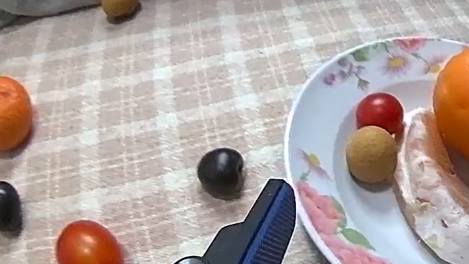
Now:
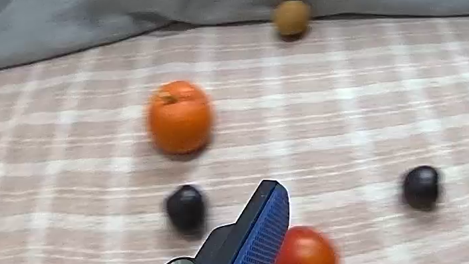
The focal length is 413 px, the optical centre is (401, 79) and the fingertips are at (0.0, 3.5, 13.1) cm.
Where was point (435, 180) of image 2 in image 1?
[234, 165]
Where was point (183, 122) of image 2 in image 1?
[0, 118]
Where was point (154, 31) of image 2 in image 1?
[2, 28]
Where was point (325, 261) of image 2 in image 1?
[103, 259]
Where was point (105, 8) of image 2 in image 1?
out of view
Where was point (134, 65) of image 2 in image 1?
out of view
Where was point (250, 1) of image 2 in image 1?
out of view
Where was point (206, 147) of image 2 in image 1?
[27, 142]
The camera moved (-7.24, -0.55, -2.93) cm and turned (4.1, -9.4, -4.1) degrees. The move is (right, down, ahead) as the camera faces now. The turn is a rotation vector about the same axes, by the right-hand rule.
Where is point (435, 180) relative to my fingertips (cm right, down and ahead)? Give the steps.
Same point in image 1: (234, 165)
Lens distortion: too large to triangulate
Estimated depth ≈ 21.7 cm
Right of the camera = (x - centre x) * depth / focal length = (435 - 401) * 21.7 / 413 = 1.8 cm
Down from the camera = (y - centre y) * depth / focal length = (180 - 79) * 21.7 / 413 = 5.3 cm
From the fingertips = (right, down, depth) - fingertips = (1.8, 5.3, 21.7) - (0.0, 3.5, 13.1) = (1.8, 1.8, 8.6) cm
Would closing now pinch that exact spot? no
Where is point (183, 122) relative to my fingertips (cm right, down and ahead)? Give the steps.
Same point in image 1: (0, 118)
Lens distortion: too large to triangulate
Estimated depth ≈ 19.9 cm
Right of the camera ≈ -11.7 cm
Down from the camera ≈ 2.3 cm
From the fingertips = (right, down, depth) - fingertips = (-11.7, 2.3, 19.9) - (0.0, 3.5, 13.1) = (-11.7, -1.2, 6.8) cm
Would closing now pinch that exact spot? no
